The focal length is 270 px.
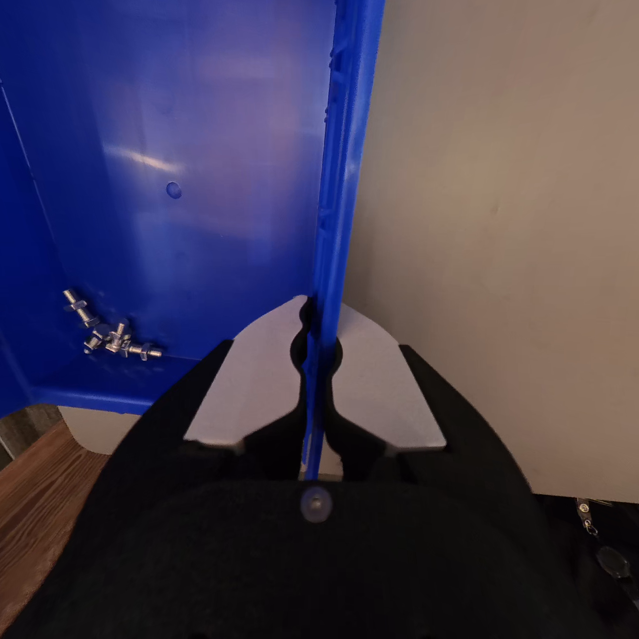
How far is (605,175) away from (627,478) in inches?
11.56

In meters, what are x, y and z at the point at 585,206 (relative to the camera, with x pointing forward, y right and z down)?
(0.162, 0.160, -0.068)

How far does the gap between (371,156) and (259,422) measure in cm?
15.8

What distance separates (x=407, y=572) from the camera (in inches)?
1.65

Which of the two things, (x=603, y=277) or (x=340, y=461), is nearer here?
(x=603, y=277)

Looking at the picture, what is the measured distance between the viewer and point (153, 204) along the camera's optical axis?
174 millimetres

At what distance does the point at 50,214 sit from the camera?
18.1 centimetres

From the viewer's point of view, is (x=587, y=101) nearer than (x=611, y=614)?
Yes

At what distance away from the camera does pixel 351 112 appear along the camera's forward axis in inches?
2.63

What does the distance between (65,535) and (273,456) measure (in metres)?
0.446

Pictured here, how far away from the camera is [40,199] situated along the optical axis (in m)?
0.176

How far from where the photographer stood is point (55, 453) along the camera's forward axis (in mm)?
403

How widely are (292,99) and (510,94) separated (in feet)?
0.377

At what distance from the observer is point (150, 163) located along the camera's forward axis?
16.3cm

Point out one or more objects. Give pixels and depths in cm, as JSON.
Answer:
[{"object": "blue bin", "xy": [331, 242], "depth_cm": 8.6}, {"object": "bolts", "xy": [110, 331], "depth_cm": 21.3}]

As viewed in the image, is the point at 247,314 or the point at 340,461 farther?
the point at 340,461

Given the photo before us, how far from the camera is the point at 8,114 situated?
156mm

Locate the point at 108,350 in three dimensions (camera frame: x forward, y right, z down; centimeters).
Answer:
(21.9, -17.2, 2.5)
